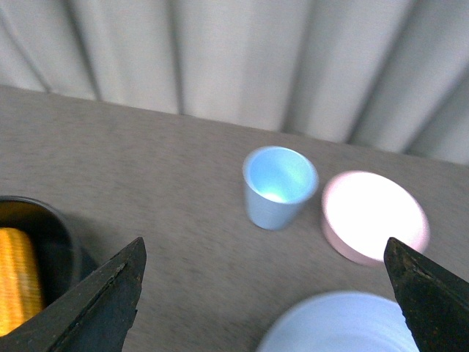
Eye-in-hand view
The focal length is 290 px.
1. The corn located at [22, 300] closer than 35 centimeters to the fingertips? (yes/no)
yes
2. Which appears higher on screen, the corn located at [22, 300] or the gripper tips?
the gripper tips
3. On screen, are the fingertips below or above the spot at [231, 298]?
above
